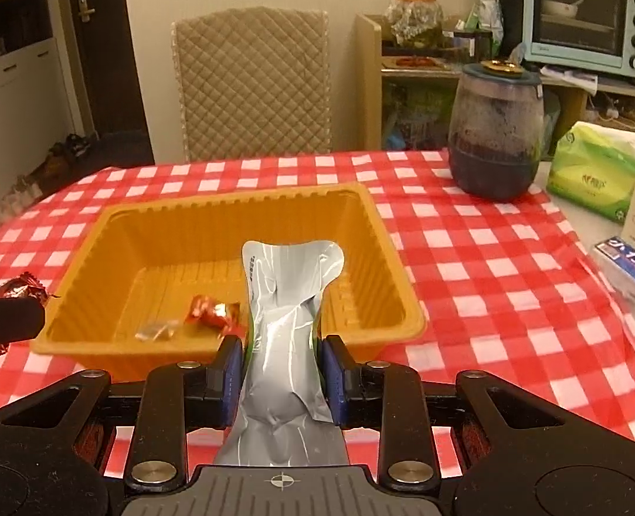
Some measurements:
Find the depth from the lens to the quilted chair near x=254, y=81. 44.3 in
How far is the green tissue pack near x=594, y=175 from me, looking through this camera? 19.8 in
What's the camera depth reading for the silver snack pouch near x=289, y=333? 5.5 in
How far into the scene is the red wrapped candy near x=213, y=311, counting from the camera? 14.1 in
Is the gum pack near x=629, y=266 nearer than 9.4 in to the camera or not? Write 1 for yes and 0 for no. 0
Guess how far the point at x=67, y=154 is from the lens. 101.9 in
